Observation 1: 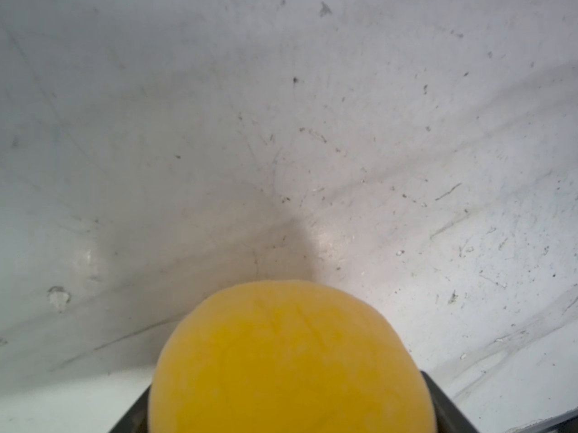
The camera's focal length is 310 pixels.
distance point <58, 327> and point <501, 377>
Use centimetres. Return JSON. {"result_cm": 23.5}
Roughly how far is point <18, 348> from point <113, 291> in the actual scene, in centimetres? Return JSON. {"result_cm": 3.0}
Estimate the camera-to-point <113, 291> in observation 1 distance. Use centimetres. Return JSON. {"result_cm": 9.3}
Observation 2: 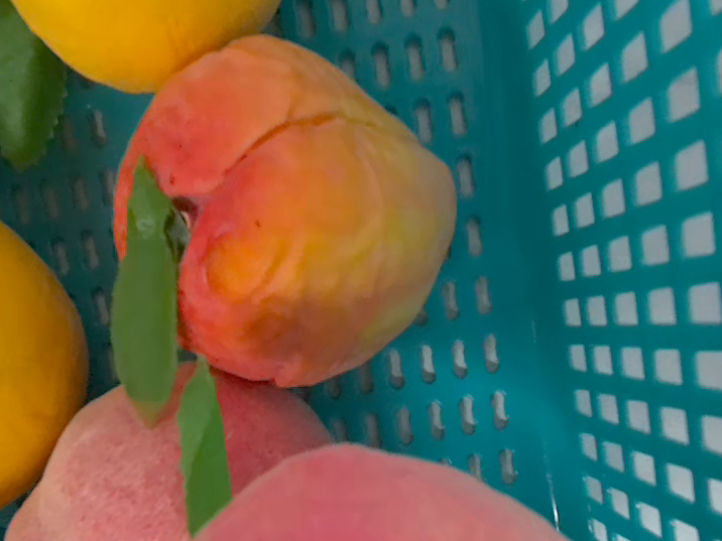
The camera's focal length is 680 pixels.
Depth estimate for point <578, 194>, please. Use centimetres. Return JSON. {"result_cm": 15.9}
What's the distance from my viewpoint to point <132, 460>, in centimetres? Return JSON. {"result_cm": 12.6}
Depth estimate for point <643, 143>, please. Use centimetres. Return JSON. {"result_cm": 13.3}
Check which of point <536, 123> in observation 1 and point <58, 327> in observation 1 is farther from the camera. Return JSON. {"result": "point <536, 123> in observation 1"}
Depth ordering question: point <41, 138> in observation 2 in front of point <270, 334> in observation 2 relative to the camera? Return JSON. {"result": false}
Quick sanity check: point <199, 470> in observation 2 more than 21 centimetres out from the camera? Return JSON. {"result": false}
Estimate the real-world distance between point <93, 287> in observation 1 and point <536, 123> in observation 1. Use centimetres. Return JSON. {"result_cm": 17.4}
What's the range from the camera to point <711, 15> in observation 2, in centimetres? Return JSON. {"result_cm": 11.4}
